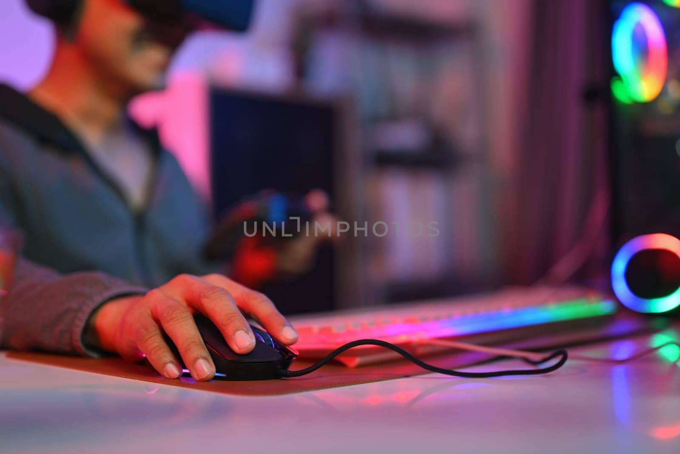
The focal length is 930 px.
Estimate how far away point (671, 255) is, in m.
1.213
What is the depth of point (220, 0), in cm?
146.5
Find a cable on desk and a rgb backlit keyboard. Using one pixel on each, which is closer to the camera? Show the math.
Cable on desk: at (432, 367), depth ≈ 81.4 cm
Rgb backlit keyboard: at (446, 320), depth ≈ 99.6 cm
Comparison: 81.4 < 99.6
Answer: cable on desk
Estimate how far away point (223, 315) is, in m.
0.816
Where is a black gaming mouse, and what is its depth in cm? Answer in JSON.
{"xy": [241, 363], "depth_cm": 80.4}
